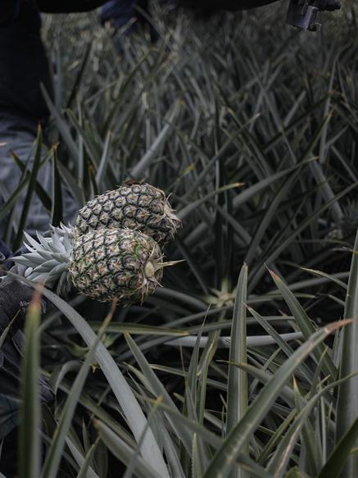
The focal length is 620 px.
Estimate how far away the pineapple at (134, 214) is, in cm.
156.5
